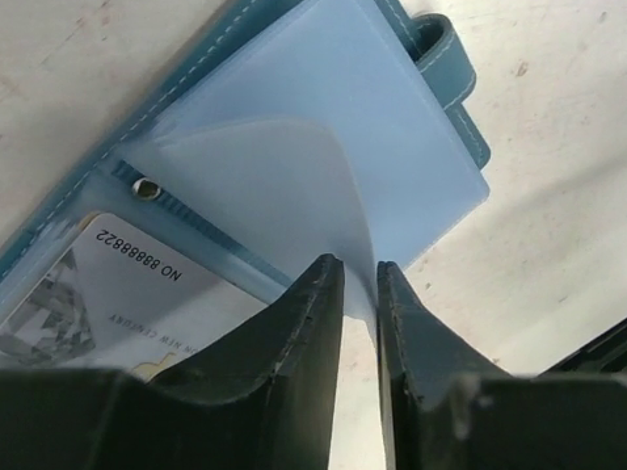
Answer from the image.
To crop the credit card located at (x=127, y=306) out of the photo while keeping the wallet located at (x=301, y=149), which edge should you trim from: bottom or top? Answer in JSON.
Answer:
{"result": "bottom"}
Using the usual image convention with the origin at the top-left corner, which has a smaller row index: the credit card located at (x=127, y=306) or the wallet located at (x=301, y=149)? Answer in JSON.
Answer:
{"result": "the wallet"}
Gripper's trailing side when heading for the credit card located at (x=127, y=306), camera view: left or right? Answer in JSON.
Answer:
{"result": "right"}
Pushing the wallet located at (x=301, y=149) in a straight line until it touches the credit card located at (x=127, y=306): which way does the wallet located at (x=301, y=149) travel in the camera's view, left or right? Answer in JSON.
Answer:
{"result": "left"}
